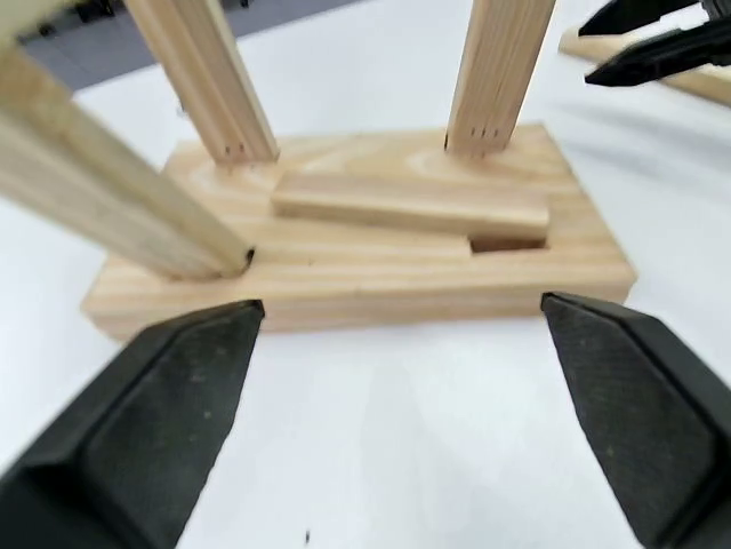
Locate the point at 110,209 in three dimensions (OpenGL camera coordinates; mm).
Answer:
(-92, 27, -116)

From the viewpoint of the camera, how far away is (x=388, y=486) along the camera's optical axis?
0.433ft

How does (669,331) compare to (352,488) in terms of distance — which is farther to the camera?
(352,488)

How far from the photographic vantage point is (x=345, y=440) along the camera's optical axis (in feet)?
0.47

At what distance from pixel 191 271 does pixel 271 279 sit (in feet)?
0.12

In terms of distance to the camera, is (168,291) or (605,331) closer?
(605,331)

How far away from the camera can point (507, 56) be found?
0.580ft

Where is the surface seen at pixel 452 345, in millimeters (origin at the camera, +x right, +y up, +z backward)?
(33, -26, -168)

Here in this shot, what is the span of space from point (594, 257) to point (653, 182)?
0.430 ft

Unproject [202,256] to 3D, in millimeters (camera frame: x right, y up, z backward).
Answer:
(-79, 15, -148)

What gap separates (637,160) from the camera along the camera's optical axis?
25.7 cm

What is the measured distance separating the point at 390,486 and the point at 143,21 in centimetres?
23.4

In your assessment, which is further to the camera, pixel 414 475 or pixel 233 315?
pixel 414 475

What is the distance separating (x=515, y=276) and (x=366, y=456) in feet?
0.34

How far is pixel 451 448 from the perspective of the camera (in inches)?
5.50

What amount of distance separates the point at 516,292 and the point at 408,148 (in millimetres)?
121

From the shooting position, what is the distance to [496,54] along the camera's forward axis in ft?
0.58

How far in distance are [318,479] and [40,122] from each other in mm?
140

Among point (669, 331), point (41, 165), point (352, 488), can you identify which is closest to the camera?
point (669, 331)

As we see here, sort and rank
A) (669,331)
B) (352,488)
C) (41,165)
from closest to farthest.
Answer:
(669,331) → (41,165) → (352,488)

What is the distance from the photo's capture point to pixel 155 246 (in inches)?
5.45

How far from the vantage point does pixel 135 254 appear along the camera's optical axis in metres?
0.14

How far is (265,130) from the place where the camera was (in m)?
0.21
